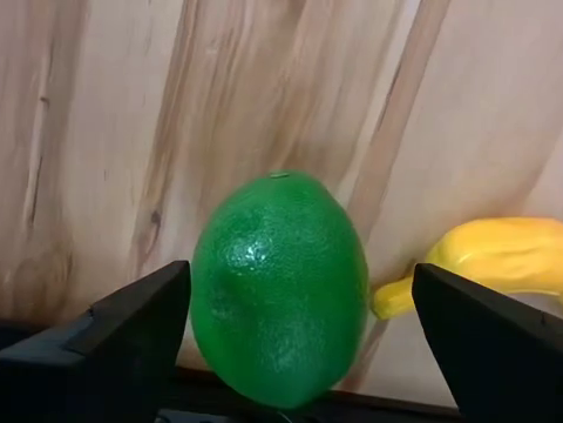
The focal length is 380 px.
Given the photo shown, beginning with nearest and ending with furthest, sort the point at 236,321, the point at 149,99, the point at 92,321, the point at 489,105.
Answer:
the point at 92,321
the point at 236,321
the point at 149,99
the point at 489,105

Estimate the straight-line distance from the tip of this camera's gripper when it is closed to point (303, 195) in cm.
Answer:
3.1

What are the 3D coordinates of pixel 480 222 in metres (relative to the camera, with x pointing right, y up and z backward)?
(0.092, -0.005, -0.176)

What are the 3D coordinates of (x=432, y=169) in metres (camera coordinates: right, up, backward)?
(0.072, 0.020, -0.182)

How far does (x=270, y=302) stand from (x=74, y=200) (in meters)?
0.099

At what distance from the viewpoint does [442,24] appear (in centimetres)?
16.1

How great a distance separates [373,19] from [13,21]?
5.41 inches

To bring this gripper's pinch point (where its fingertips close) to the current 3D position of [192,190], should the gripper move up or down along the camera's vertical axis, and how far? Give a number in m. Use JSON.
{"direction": "up", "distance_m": 0.029}

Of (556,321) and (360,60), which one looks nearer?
(556,321)

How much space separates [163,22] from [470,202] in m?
0.162

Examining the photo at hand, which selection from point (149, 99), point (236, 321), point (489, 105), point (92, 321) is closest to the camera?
point (92, 321)

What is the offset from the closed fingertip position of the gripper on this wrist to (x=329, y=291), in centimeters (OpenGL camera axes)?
(0.7, -0.6, -1.3)

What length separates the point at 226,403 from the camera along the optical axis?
0.190m

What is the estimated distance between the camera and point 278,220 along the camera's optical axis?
0.399ft

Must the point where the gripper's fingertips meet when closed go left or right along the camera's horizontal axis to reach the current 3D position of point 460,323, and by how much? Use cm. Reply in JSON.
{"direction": "right", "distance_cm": 3.2}

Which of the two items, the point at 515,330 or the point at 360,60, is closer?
the point at 515,330

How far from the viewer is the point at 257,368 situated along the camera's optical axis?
124 mm

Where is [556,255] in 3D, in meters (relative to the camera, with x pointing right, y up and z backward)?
(0.116, -0.019, -0.160)

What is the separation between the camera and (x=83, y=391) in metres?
0.054

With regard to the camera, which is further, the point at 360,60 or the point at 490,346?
the point at 360,60

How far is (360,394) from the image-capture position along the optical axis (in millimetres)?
217

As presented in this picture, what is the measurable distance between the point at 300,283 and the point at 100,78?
11.0cm

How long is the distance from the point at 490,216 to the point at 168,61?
0.561ft

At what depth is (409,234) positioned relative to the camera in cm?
19.1

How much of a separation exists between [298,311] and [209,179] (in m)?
0.075

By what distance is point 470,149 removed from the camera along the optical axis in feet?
0.597

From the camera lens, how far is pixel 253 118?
161 mm
